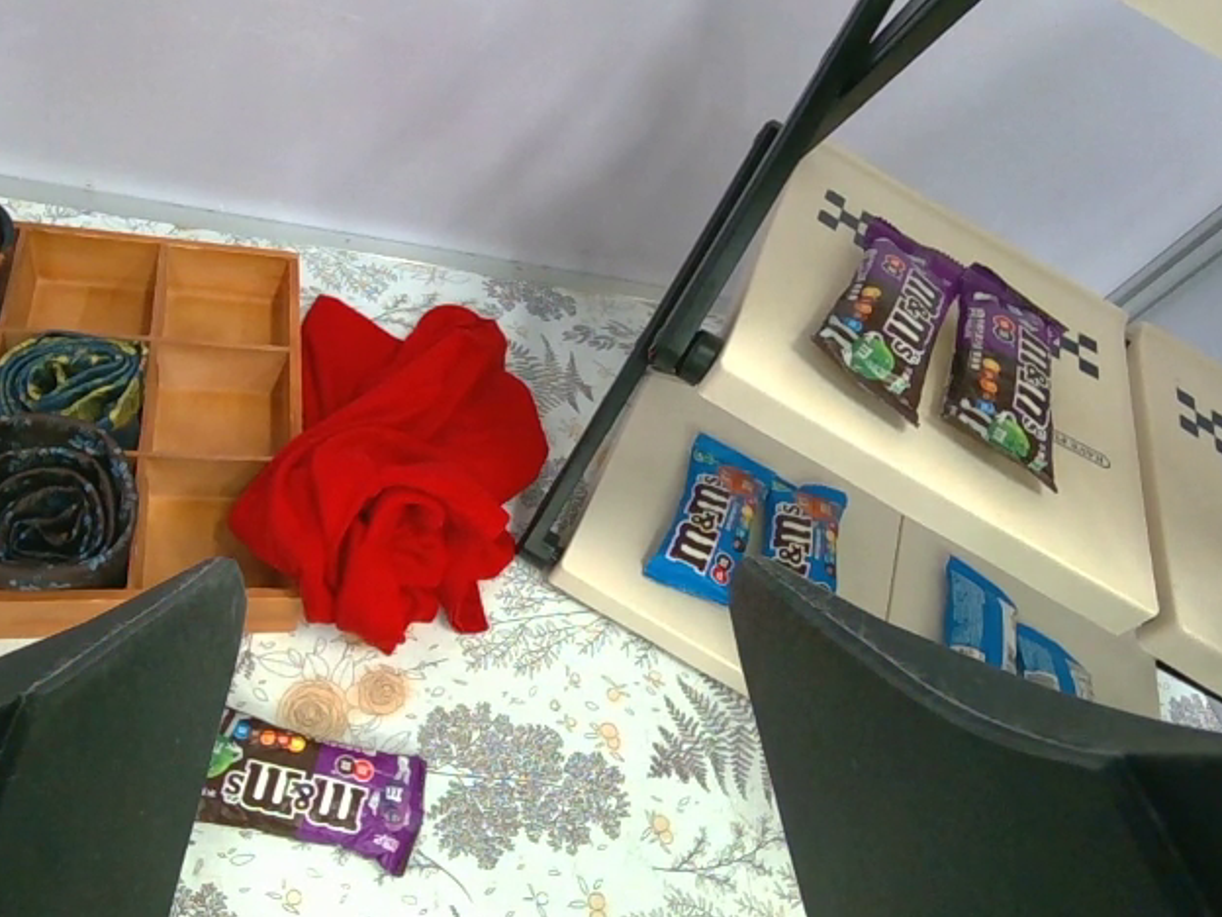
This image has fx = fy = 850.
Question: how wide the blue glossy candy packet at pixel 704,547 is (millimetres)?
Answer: 56mm

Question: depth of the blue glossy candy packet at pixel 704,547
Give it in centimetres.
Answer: 55.3cm

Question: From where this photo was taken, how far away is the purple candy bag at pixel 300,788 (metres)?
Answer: 0.427m

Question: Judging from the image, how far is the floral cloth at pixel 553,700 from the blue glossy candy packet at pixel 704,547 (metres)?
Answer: 0.140m

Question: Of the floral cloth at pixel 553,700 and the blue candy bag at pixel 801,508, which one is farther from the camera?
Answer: the blue candy bag

